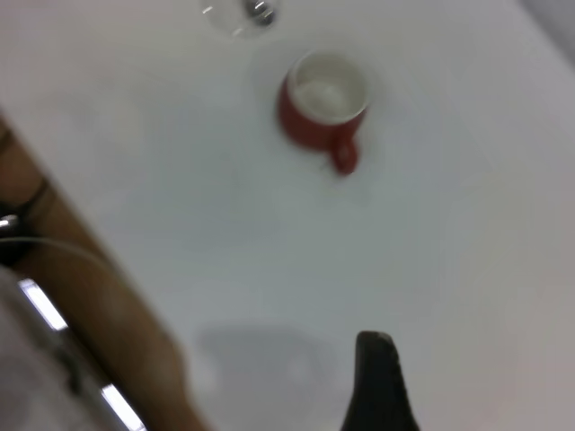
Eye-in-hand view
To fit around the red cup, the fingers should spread 0.090 meters.
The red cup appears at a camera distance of 0.557 meters.
